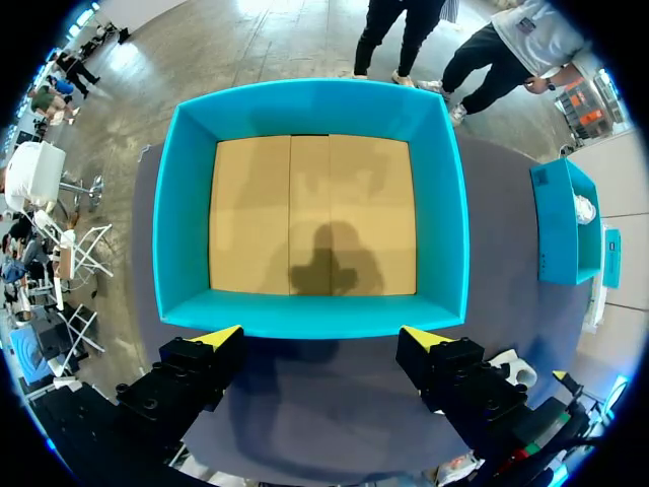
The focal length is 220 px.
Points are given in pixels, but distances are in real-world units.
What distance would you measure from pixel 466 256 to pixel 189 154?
397 mm

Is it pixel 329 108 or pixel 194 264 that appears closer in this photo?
pixel 329 108

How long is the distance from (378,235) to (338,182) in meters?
0.11

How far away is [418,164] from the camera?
0.31 metres

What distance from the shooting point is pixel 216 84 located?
3.645 ft

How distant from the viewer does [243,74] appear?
1116 mm

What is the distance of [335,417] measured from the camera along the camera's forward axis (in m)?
0.34

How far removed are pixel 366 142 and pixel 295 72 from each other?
4.361ft

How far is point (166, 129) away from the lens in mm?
1088

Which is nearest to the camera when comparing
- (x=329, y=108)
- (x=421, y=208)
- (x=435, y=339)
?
(x=435, y=339)

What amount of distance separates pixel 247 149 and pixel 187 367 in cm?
36.0

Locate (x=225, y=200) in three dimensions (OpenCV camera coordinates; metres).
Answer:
(-0.167, -0.083, 0.336)

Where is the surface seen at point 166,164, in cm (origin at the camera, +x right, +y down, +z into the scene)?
(-20.1, -10.8, 20.8)

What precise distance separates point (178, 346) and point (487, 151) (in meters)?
0.58

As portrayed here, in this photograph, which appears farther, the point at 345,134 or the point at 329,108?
the point at 345,134

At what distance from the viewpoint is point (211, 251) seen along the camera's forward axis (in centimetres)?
33.6

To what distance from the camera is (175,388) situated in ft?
0.16

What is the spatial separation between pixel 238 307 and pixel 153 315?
0.898 ft

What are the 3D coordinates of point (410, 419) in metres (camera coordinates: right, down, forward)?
(0.200, 0.391, 0.344)

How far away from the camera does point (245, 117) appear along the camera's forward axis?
272 millimetres

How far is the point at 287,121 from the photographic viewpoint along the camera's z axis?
0.29 meters

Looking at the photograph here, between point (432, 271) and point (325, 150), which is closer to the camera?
point (432, 271)

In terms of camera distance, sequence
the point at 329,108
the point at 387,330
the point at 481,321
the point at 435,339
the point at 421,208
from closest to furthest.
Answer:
the point at 435,339 → the point at 387,330 → the point at 329,108 → the point at 421,208 → the point at 481,321
